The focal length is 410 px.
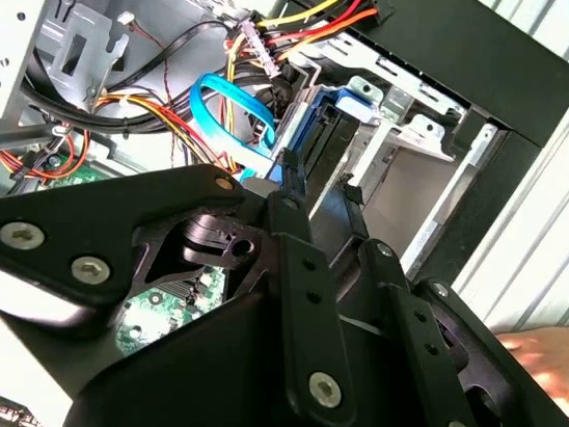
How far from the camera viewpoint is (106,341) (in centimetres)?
7.0

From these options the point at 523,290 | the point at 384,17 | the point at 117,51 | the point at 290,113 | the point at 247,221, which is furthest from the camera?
the point at 523,290

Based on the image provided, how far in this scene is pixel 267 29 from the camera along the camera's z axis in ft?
0.53

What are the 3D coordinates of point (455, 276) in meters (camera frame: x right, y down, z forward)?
(0.083, 0.031, 0.197)

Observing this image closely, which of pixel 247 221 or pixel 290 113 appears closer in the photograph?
pixel 247 221

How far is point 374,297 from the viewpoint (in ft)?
0.35

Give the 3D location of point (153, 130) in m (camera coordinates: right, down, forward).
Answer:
(-0.092, -0.058, 0.291)

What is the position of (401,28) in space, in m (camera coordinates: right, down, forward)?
(0.048, -0.076, 0.169)

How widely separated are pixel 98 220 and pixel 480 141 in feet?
0.56

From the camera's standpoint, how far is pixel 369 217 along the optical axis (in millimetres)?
338

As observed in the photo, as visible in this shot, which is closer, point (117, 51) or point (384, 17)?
point (384, 17)

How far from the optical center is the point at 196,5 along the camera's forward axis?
31.0cm

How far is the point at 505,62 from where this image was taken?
17.4 cm

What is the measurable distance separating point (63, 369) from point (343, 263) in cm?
8.9

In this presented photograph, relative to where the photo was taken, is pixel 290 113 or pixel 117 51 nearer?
pixel 290 113

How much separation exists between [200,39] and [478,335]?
0.29 m

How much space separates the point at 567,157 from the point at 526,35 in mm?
250

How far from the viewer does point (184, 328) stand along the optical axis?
73mm

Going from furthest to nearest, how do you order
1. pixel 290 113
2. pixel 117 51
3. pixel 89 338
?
1. pixel 117 51
2. pixel 290 113
3. pixel 89 338

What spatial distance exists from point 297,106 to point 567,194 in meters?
0.31

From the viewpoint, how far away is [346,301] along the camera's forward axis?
0.12m

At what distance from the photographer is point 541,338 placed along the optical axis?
39.8 centimetres

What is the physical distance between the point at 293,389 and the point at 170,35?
0.32m
